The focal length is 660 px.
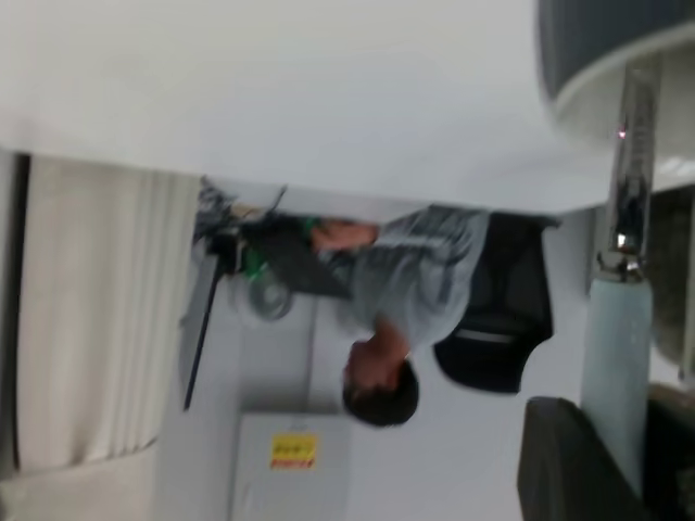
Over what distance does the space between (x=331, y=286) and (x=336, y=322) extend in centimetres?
157.0

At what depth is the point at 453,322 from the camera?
2143 mm

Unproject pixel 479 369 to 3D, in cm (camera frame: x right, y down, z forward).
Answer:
(56.2, 42.2, 270.4)

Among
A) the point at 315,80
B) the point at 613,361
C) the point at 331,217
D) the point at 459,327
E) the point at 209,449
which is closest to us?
the point at 613,361

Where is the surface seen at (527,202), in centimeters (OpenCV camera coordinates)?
(19.8, -6.9, 70.8)

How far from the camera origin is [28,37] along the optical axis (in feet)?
1.213

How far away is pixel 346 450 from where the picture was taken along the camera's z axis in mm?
3664

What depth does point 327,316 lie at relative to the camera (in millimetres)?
3636

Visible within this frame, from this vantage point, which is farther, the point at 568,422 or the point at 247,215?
the point at 247,215

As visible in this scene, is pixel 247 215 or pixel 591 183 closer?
pixel 591 183

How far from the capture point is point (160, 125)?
1.761ft

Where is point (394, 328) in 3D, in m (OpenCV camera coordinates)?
(0.178, 0.209, 2.217)

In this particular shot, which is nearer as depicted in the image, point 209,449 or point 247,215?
point 247,215

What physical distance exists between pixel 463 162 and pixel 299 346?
312.9 cm

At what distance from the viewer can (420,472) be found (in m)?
3.704

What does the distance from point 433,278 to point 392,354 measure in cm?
34.5

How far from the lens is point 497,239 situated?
8.436 ft

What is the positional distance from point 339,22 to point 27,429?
68.4 cm

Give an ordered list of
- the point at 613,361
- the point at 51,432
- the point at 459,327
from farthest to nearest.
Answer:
the point at 459,327 > the point at 51,432 > the point at 613,361

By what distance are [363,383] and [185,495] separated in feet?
5.878

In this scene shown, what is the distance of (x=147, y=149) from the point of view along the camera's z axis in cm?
63.5

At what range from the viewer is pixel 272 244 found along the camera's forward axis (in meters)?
2.112

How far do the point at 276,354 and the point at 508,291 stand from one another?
149.0cm
